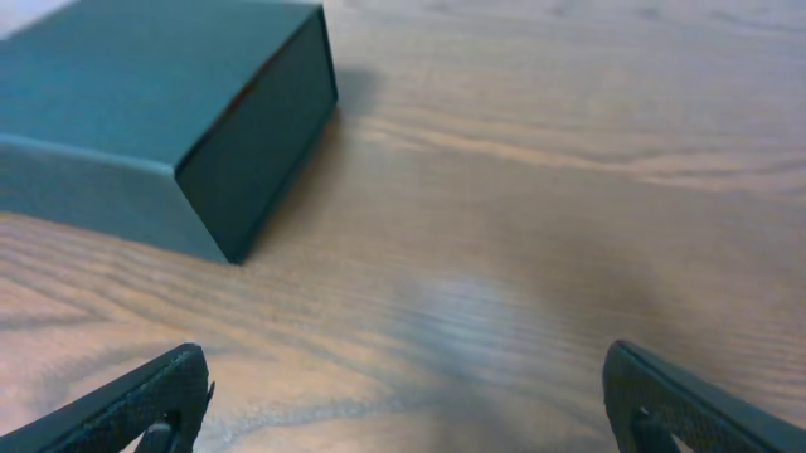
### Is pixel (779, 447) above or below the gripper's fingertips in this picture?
Pixel (779, 447) appears below the gripper's fingertips in the picture.

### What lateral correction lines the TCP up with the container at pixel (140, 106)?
Approximately 142 millimeters left.

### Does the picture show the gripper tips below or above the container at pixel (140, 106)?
The gripper tips appear below the container at pixel (140, 106) in the picture.

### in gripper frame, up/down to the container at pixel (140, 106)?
Approximately 38 millimeters up.

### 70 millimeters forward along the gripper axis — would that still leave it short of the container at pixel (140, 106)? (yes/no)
yes

